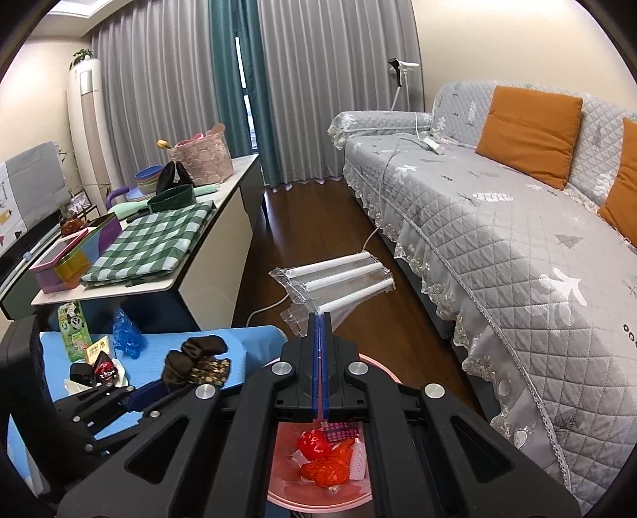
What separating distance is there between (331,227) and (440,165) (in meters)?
0.688

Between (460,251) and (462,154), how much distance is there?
0.716 metres

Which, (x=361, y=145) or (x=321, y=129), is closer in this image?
(x=361, y=145)

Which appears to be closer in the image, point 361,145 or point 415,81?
point 361,145

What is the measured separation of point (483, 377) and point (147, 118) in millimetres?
2622

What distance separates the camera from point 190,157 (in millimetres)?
698

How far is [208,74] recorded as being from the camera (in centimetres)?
140.0

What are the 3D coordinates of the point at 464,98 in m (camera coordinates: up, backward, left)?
(0.953, -1.001, -0.851)

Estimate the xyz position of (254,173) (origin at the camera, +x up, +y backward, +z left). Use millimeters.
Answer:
(423, -1087, 304)

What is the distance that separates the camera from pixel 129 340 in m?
0.304

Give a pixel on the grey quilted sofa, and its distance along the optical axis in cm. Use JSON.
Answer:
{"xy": [517, 223], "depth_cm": 33.7}

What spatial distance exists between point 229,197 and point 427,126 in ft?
4.630

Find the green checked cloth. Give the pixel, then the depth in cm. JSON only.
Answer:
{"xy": [159, 239], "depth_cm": 41.0}

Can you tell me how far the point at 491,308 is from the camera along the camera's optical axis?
34.1 centimetres

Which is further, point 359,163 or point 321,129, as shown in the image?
point 321,129

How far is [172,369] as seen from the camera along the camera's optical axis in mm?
152

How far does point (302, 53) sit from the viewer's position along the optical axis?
1426mm

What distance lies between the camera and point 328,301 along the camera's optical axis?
145 mm

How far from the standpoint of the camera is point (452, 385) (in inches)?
19.84
